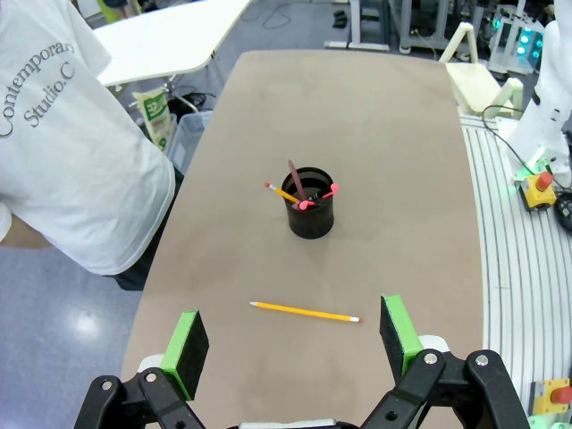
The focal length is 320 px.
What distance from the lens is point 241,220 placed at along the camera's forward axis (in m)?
0.608

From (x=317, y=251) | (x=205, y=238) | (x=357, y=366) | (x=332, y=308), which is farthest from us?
(x=205, y=238)

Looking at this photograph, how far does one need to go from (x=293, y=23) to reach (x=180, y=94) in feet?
4.322

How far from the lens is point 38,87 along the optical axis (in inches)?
15.07

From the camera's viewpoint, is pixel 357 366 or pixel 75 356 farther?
pixel 75 356

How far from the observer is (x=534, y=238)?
24.99 inches

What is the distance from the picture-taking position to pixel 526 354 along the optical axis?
0.515 metres

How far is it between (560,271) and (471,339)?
15.61 inches

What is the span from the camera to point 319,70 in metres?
0.805

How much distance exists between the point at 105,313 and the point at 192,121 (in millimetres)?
1274

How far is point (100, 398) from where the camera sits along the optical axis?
0.266 ft

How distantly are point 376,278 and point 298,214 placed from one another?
0.557ft

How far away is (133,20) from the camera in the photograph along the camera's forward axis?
124.5 centimetres

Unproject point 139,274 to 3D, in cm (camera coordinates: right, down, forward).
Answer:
(-39.9, 14.5, 81.0)

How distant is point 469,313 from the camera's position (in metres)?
0.465

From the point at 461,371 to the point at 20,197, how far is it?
64.8 cm

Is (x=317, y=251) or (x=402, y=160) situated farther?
(x=402, y=160)

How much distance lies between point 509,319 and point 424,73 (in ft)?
2.136

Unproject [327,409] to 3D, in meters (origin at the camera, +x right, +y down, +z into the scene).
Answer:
(0.061, 0.283, 0.428)

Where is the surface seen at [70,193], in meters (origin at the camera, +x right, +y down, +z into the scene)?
(-0.417, -0.053, 0.525)

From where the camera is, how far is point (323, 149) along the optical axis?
2.185 ft

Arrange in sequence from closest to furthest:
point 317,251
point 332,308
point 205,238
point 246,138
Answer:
point 332,308
point 317,251
point 205,238
point 246,138

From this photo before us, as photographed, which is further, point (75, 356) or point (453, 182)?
point (75, 356)
